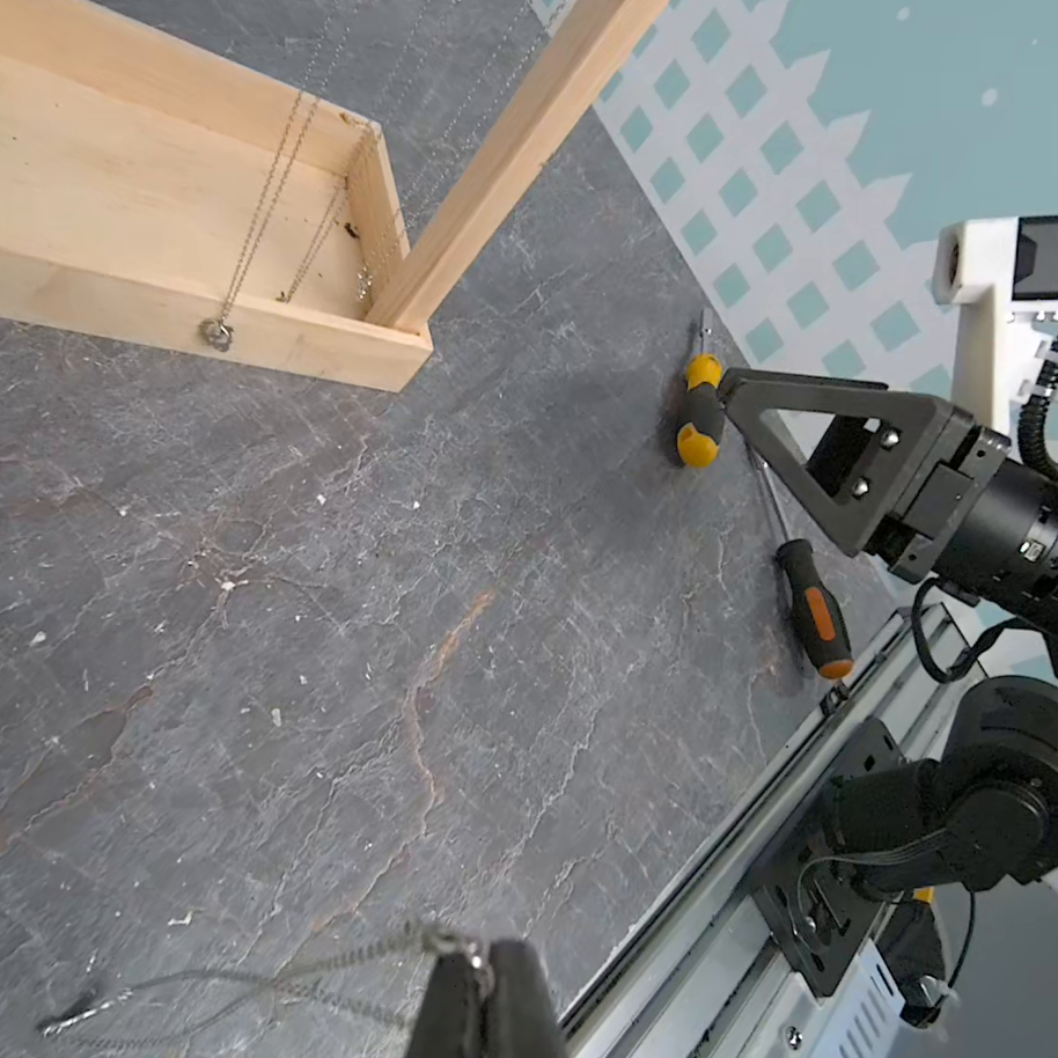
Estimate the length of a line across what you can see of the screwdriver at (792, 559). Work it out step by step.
Actual size ≈ 16.5 cm
Endpoints: (759, 475), (841, 680)
Apparent size = sqrt((841 - 759)^2 + (680 - 475)^2) = 221 px
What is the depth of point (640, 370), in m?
0.58
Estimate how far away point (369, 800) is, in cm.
31.6
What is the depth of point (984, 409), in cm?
33.3
